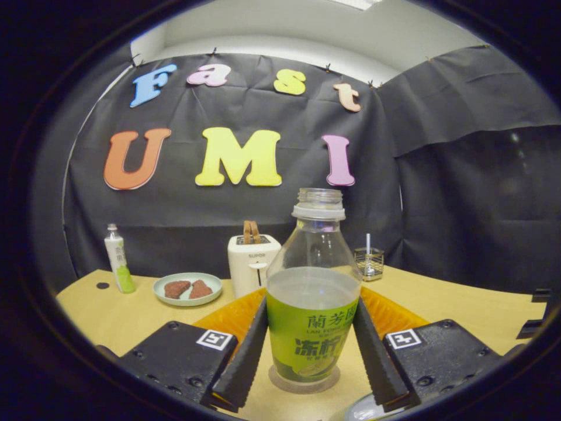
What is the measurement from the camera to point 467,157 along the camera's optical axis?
50.3cm

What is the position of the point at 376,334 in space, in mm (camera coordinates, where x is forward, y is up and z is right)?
(63, -70, 43)

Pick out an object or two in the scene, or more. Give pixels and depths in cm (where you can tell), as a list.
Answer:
- toaster (252, 263): 37.3 cm
- bottle (311, 292): 8.9 cm
- round coaster (304, 389)
- table (460, 310)
- plate (188, 288): 45.4 cm

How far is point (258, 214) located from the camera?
0.699 meters

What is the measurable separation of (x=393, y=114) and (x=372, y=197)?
68.6cm

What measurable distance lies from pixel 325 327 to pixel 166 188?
706 millimetres

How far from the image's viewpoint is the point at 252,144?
2.375 ft

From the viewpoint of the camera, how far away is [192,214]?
2.053 feet

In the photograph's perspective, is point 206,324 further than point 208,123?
No

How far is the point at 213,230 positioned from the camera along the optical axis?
0.642 metres

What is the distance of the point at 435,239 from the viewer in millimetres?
711

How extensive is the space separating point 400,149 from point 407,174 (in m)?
0.180

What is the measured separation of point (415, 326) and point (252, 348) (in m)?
0.086

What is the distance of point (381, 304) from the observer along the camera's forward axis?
3.65 inches

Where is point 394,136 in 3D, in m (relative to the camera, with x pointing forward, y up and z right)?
(0.920, 0.537, 0.675)

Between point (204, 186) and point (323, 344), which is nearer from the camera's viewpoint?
point (323, 344)

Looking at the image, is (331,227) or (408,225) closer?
(331,227)

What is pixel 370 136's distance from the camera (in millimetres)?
916
